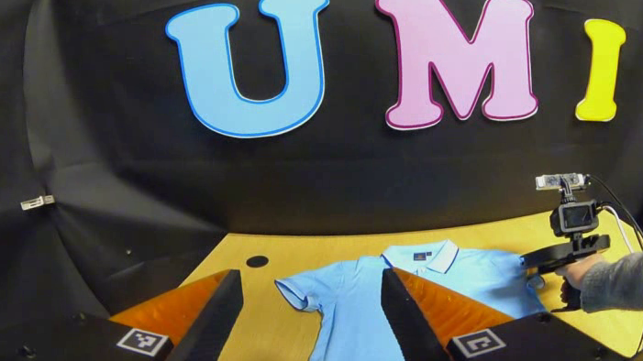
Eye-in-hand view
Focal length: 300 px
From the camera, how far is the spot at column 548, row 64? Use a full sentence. The distance between the lens and the spot at column 548, row 64 is 45.8 centimetres.
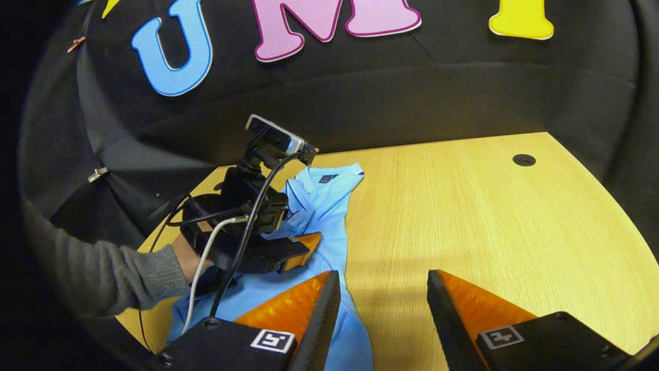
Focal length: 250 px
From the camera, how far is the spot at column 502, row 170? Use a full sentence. The distance between the lens and the spot at column 502, row 170 is 39.7 centimetres.
